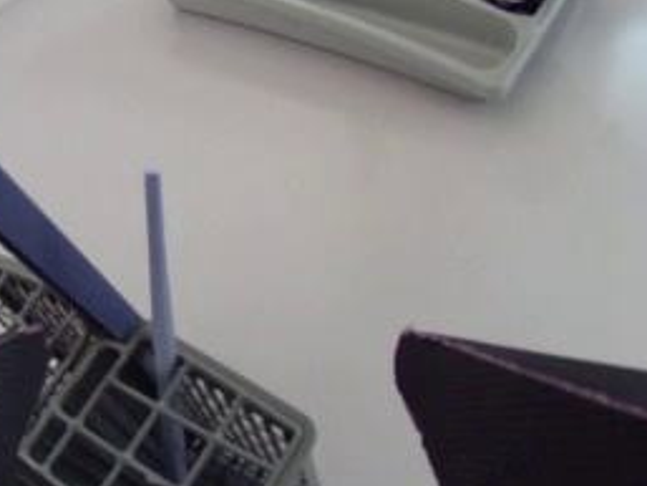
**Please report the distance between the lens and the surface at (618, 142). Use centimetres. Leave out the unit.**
35.4

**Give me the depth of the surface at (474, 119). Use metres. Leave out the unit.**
0.379

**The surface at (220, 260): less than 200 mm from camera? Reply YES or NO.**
NO

